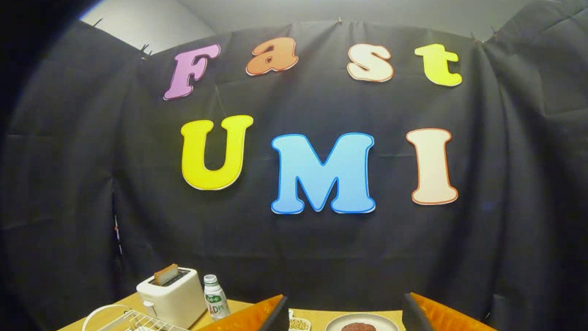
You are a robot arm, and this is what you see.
So how far away from us is the small bottle at pixel (214, 296) in this picture? -> About 51.8 centimetres
Which is at less depth: the surface at (240, 217) or the white toaster at pixel (173, 296)? -> The white toaster at pixel (173, 296)
I wonder if the surface at (215, 175) is further away from the camera than the surface at (438, 266). Reply YES or NO. -> YES
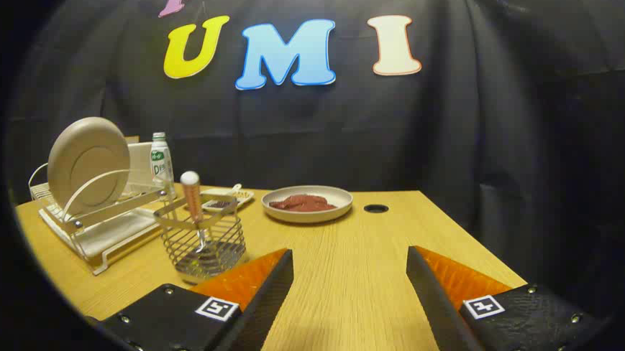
So how far away from us is the shallow bowl at pixel (308, 203) in this picture? -> About 51.3 centimetres
Which is at less depth: the small tray at pixel (226, 199) or the spoon at pixel (192, 197)? -> The spoon
I wonder if the plastic bottle at pixel (160, 159) is further away from the camera than the surface at (441, 175). Reply YES or NO. -> NO
